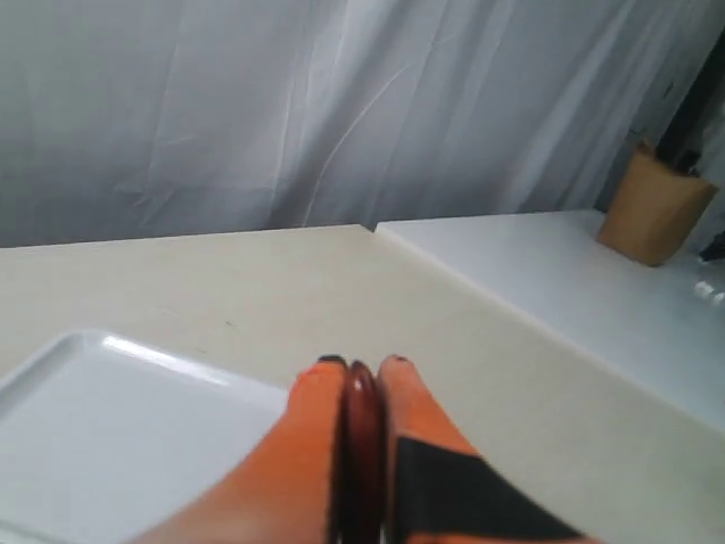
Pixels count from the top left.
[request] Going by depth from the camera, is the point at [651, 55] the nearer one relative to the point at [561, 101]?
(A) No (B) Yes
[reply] A
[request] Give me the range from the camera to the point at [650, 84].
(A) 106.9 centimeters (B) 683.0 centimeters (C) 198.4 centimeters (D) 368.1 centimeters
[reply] C
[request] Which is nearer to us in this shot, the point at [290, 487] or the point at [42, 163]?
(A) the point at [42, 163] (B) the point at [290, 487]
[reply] B
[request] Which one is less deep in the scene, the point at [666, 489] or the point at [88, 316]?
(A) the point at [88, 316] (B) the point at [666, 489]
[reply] A
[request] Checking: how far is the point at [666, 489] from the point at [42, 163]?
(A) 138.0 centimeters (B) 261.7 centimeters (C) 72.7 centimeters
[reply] C
